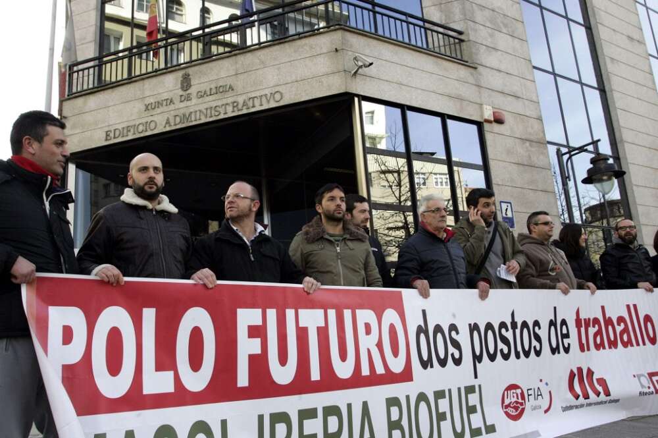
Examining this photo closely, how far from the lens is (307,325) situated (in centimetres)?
335

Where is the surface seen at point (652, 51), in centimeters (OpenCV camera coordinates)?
(974, -503, 1634)

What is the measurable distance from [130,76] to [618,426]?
10324mm

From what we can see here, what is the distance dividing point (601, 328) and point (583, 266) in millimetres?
1378

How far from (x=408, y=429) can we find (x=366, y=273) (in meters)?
1.32

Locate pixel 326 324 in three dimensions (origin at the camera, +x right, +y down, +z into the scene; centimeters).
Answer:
(-2, 67, 344)

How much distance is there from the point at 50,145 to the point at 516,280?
14.3 feet

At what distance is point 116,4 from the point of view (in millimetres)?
12250

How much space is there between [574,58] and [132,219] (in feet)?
46.5

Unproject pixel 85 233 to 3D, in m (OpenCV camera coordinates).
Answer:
(-5.03, 0.30, 11.20)

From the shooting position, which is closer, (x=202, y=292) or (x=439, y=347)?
(x=202, y=292)

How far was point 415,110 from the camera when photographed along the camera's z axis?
34.0 feet

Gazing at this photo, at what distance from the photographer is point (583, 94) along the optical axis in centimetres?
1423

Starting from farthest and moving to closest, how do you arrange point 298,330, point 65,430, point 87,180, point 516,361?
point 87,180 → point 516,361 → point 298,330 → point 65,430

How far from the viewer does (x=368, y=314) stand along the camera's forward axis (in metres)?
3.64

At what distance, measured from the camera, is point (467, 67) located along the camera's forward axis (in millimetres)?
11141

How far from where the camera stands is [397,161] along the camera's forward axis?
32.7 feet

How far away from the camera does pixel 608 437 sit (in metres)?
4.24

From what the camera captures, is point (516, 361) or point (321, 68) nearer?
point (516, 361)

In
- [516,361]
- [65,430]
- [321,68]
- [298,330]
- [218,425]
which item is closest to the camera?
[65,430]

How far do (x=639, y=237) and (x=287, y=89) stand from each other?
9.33 meters

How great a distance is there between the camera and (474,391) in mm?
3914
